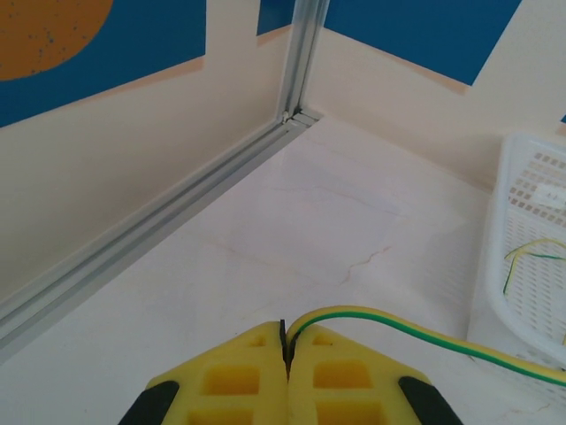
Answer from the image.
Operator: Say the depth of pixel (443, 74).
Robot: 51.0 cm
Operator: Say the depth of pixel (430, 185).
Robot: 52.6 cm
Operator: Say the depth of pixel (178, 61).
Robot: 37.6 cm
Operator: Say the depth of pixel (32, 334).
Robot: 28.4 cm
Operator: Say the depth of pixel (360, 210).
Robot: 45.8 cm
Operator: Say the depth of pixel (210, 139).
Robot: 50.4 cm
